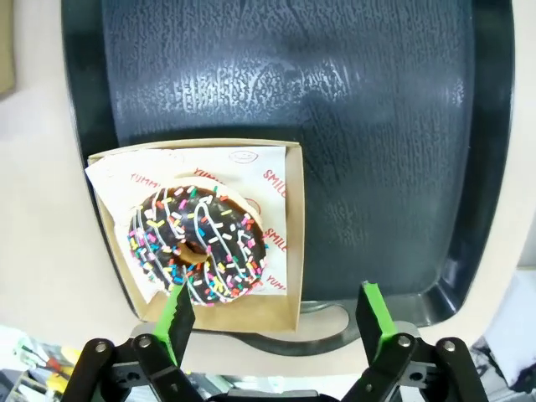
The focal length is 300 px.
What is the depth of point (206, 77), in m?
0.17
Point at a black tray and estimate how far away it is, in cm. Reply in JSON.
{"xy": [391, 91], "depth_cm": 17.1}
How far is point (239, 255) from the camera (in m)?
0.18
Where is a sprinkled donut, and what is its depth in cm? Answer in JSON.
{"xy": [196, 234], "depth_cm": 17.2}
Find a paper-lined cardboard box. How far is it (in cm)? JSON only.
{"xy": [252, 313], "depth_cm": 22.3}
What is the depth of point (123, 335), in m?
0.30
